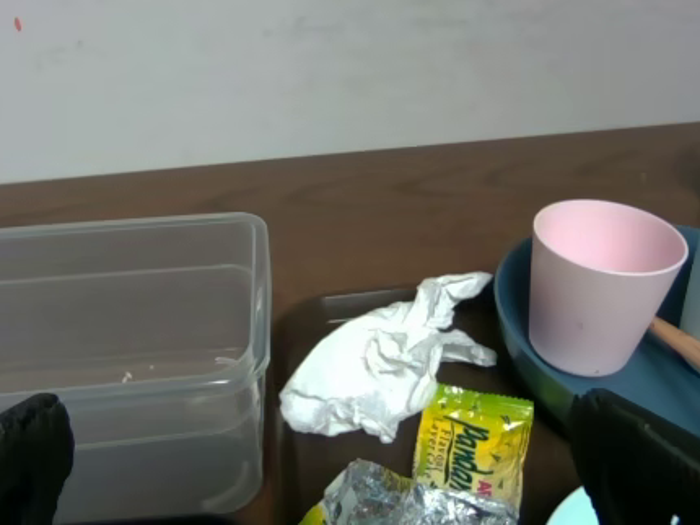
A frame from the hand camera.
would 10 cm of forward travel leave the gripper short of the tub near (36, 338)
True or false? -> True
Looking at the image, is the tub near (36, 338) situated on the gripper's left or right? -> Left
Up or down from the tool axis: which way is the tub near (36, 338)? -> Down
